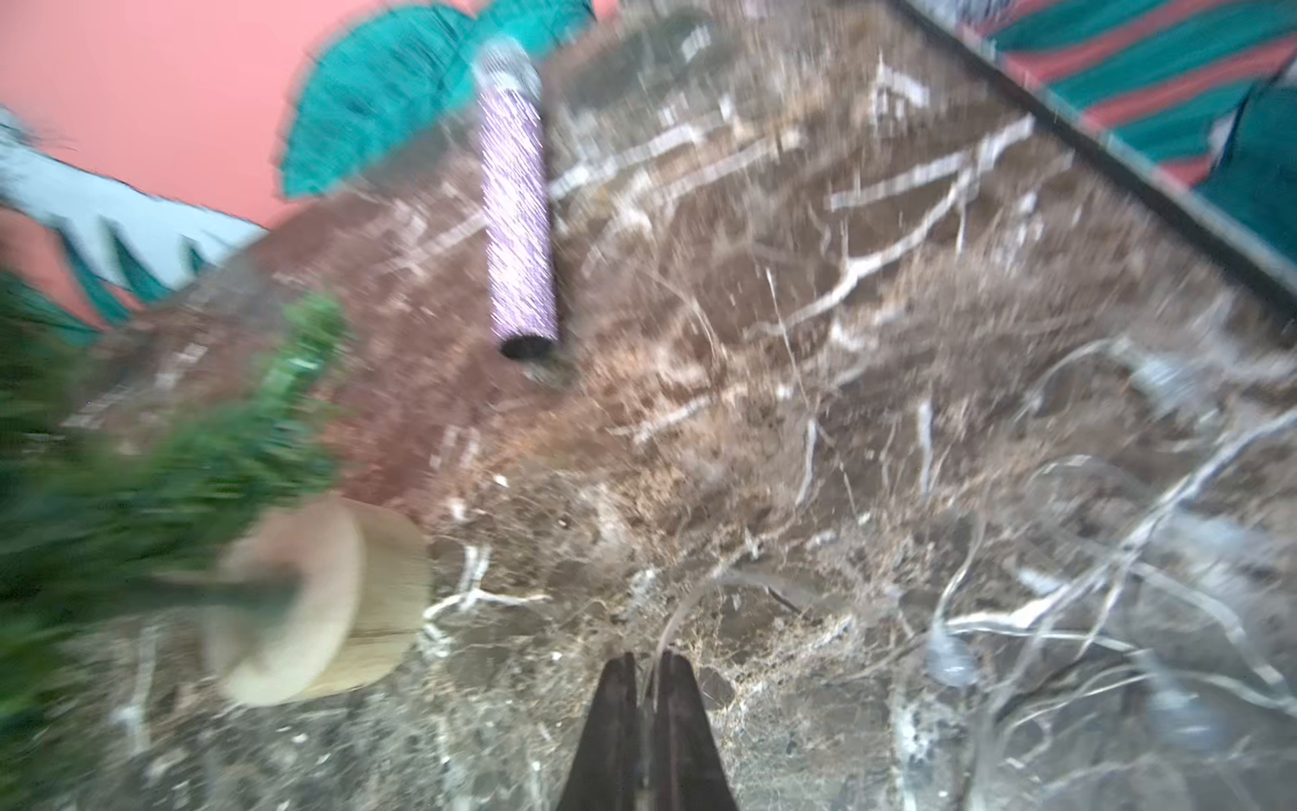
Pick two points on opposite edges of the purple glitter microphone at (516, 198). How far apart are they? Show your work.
Real span ≈ 4.1 cm
Edges: (484, 201), (547, 197)
Span in the image = √((547 - 484)² + (201 - 197)²) = 63 px
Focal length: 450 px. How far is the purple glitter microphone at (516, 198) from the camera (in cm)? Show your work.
Depth = focal length · real span / span in the image = 450 · 4.1 / 63 = 29.3 cm
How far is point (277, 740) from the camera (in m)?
0.256
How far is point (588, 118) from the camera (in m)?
0.353
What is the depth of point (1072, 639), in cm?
17.8
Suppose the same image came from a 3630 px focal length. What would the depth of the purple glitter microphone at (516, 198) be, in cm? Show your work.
Depth = focal length · real span / span in the image = 3630 · 4.1 / 63 = 236.2 cm
